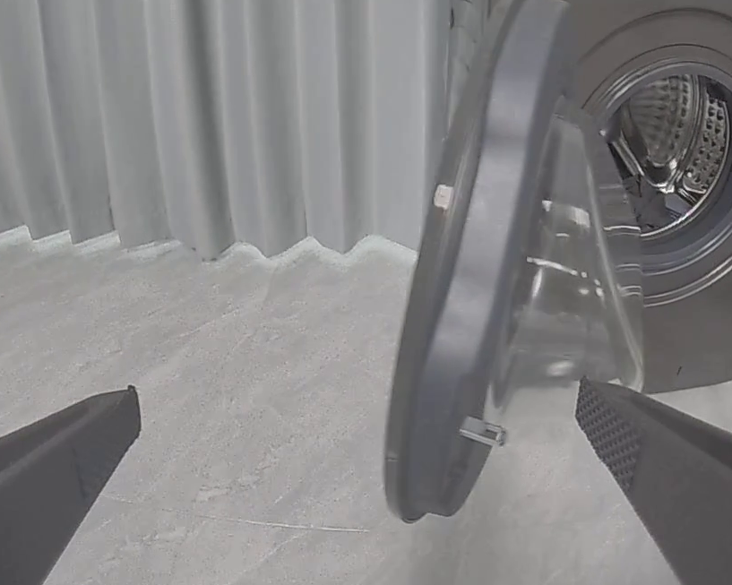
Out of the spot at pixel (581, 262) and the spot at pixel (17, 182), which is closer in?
the spot at pixel (581, 262)

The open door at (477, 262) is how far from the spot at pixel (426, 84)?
88.5 centimeters

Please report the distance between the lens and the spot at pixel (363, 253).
127.4 centimeters

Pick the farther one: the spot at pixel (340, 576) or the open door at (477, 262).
the spot at pixel (340, 576)

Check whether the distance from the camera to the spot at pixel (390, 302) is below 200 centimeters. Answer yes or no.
yes

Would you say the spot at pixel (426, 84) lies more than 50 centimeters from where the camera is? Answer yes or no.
yes

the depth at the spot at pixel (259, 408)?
85.3 centimeters

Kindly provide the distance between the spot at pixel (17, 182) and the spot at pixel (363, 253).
104.3 centimeters

